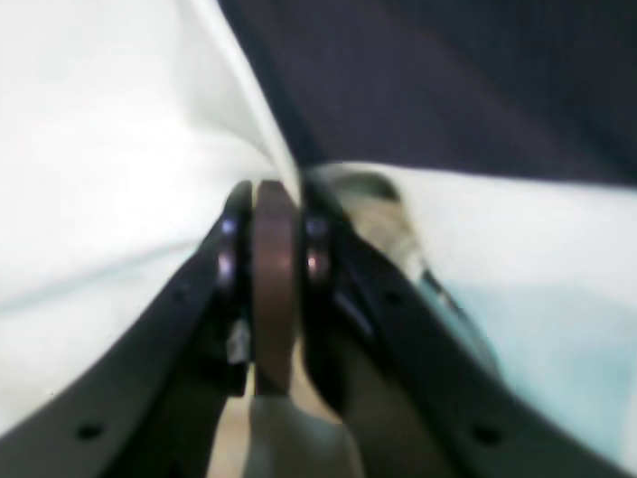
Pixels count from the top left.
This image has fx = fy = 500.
Depth-wise, which is further back, the point at (161, 214) or the point at (265, 231)?
[A] the point at (265, 231)
[B] the point at (161, 214)
[B] the point at (161, 214)
What is the depth value of the point at (622, 203)?
[A] 119 mm
[B] 61 mm
[A] 119 mm
Depth of the point at (487, 304) from the viewer?
[A] 113 mm
[B] 202 mm
[A] 113 mm
please estimate depth for the point at (121, 145)
[A] 83 mm
[B] 136 mm
[C] 223 mm
[B] 136 mm
What is the Euclidean distance between the point at (163, 121) and the point at (121, 145)?
14 mm
